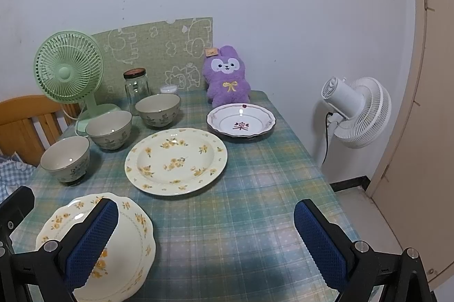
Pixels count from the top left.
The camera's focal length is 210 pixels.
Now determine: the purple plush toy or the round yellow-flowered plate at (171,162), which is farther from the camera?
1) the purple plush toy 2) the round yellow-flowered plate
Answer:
1)
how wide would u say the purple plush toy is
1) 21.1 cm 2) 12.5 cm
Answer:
2)
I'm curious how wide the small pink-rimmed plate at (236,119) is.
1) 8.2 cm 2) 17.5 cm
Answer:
2)
